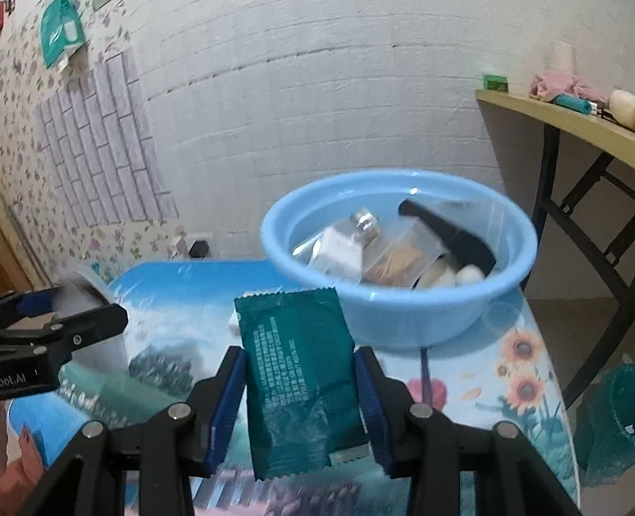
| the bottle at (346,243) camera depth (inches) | 9.7 |
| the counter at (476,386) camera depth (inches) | 8.0 |
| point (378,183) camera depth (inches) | 14.7 |
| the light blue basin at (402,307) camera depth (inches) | 6.6 |
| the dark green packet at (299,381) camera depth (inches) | 4.1 |
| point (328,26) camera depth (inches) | 21.6 |
